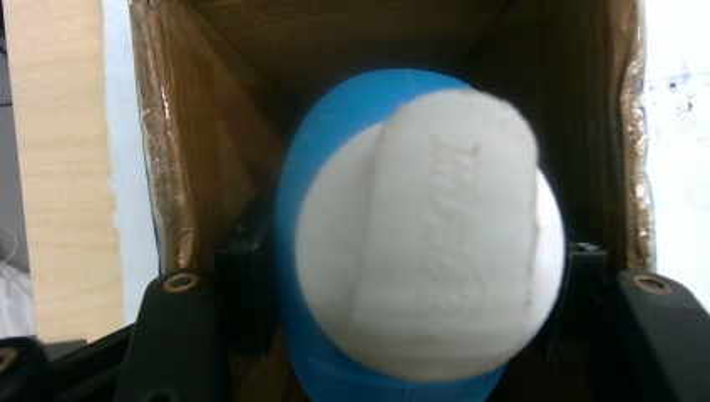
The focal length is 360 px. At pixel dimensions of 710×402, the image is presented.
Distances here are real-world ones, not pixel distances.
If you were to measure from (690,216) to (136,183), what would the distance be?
35.5 cm

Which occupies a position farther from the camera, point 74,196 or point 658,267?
point 74,196

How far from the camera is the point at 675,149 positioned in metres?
0.23

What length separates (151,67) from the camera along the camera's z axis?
7.4 cm

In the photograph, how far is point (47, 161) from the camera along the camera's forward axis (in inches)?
9.86

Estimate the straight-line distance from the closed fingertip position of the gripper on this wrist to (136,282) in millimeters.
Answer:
207

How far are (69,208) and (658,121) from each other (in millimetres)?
394

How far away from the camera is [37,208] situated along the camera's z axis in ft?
0.82

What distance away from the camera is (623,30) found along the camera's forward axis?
0.07 m

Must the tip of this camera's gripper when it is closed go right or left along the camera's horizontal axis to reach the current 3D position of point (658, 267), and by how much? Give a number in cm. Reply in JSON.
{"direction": "right", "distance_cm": 18.1}

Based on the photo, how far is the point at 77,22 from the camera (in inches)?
9.80

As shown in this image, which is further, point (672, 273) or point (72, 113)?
point (72, 113)

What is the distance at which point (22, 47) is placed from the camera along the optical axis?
25.2cm

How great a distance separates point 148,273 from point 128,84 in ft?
0.42

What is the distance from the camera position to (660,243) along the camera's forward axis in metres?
0.23

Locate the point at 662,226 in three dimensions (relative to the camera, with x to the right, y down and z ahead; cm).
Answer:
(19.4, 1.7, 22.5)

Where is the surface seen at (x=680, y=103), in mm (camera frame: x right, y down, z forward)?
(205, -61, 226)

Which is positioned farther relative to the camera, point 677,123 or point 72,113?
point 72,113

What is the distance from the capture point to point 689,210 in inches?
8.86

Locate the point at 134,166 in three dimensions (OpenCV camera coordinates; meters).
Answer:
(-0.145, -0.022, 0.238)

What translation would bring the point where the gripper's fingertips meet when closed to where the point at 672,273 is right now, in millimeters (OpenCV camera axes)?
(189, 39, 113)

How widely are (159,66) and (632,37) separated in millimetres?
95

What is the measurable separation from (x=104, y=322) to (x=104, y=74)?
17.1cm

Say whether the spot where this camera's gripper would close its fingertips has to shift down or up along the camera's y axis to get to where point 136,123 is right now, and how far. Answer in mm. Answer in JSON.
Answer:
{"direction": "up", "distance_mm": 58}

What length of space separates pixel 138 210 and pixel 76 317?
0.299 ft
